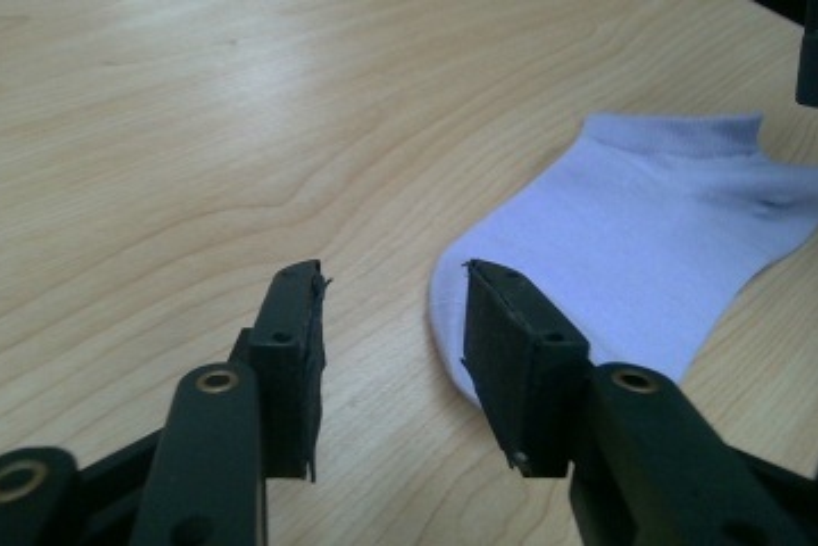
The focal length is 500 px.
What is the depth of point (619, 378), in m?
0.070
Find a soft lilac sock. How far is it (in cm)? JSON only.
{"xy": [660, 214], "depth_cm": 19.4}
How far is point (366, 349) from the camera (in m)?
0.152
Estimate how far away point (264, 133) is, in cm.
20.0
